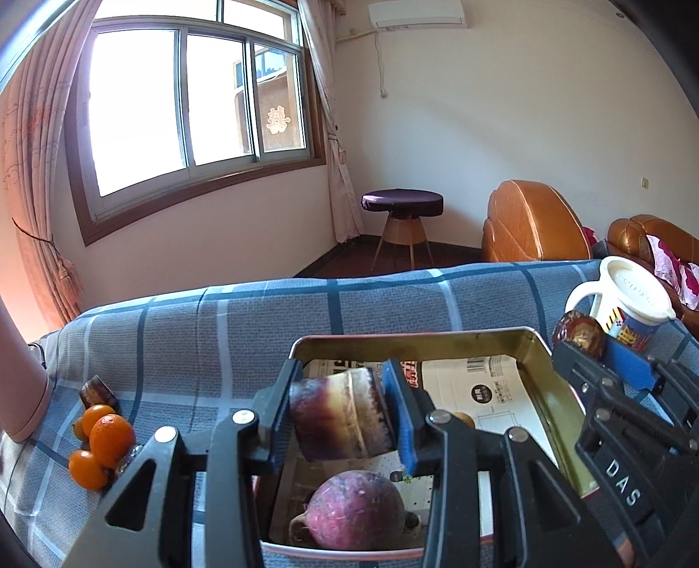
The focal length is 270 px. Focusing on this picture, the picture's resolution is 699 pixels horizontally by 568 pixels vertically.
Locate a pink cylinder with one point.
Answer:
(22, 385)

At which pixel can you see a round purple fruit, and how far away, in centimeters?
(356,509), 9.0 centimeters

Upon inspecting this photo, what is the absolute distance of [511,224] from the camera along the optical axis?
1.118 m

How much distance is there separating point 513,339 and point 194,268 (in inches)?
51.47

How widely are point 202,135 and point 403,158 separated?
1621 millimetres

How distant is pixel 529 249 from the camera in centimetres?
88.2

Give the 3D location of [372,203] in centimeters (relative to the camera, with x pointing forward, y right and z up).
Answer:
(177.3, 21.4, 66.1)

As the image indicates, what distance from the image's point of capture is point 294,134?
5.812ft

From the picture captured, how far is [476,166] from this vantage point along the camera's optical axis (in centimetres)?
181.3

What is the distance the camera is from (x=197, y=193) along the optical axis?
1.080 metres

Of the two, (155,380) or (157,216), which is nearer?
(155,380)

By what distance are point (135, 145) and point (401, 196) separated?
5.600 feet

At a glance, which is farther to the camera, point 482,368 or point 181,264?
point 181,264

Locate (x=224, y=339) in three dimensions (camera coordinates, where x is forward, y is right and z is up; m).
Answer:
(0.225, -0.106, -0.037)

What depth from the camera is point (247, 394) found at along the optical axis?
21.0 centimetres

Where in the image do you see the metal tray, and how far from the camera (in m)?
(419, 338), 0.195 m

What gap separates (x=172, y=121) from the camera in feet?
2.945

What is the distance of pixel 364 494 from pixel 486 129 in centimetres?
239.3

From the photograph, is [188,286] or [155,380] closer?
[155,380]

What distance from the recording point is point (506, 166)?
168.9 cm
